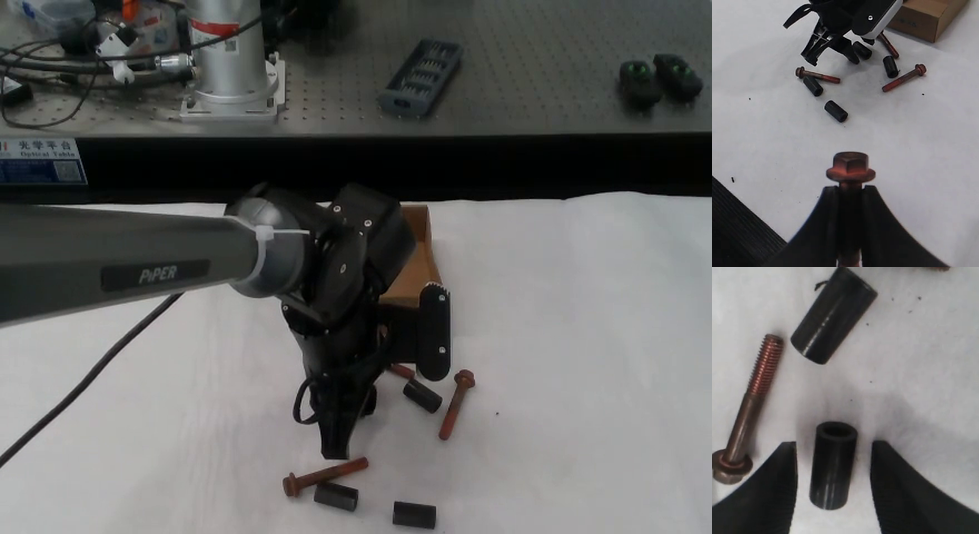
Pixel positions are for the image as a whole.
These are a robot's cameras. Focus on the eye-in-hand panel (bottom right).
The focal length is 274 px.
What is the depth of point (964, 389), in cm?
10.6
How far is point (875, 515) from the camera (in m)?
0.129
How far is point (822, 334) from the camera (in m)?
0.101
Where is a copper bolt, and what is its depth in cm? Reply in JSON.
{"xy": [750, 414], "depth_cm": 12.2}
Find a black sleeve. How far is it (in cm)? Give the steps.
Pixel: (834, 465)
Edges: (828, 510), (838, 422)
Size in the image = √((838 − 828)² + (510 − 422)²) = 89 px
Real size ≈ 3.6 cm
Depth = focal length × real size / size in the image = 274 × 3.6 / 89 = 11.1 cm
